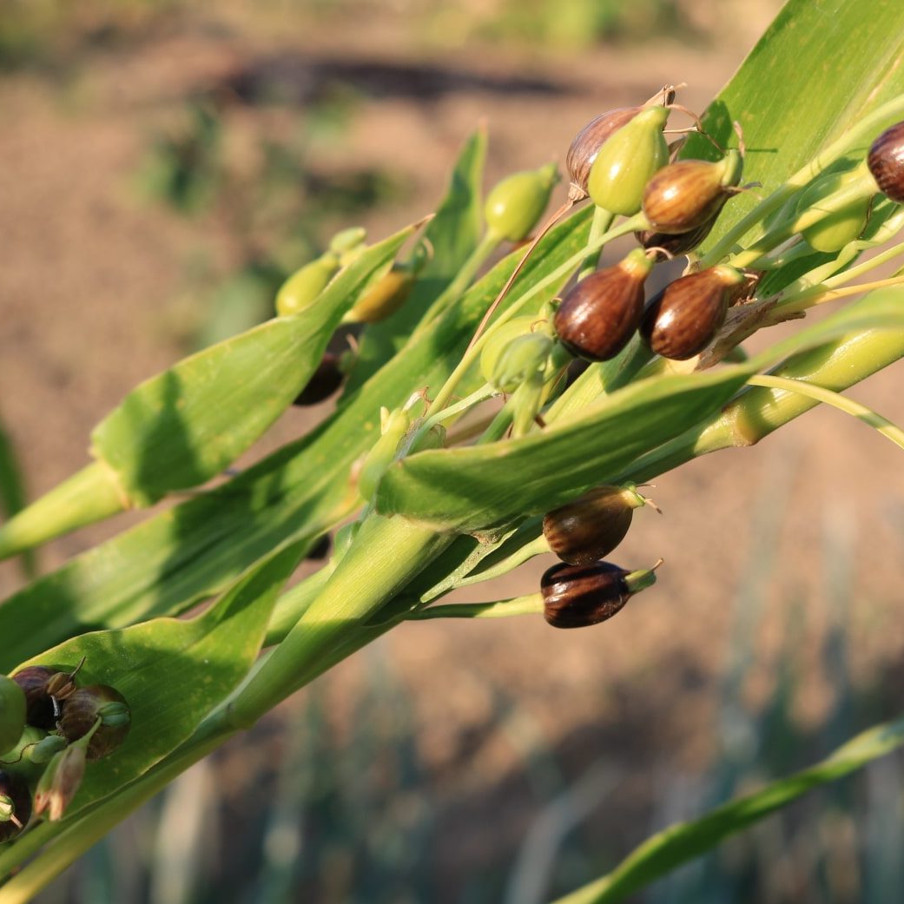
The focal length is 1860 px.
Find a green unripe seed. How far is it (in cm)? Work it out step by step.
Pixel: (630, 163)
Edges: (603, 207), (660, 107)
Apparent size = √((660 - 603)² + (207 - 107)²) = 115 px
Physical size ≈ 1.0 cm
Distance from the camera = focal length · physical size / apparent size = 1860 · 1.0 / 115 = 16.2 cm
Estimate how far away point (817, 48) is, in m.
0.189
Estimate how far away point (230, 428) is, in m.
0.203
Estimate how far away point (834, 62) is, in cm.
19.0
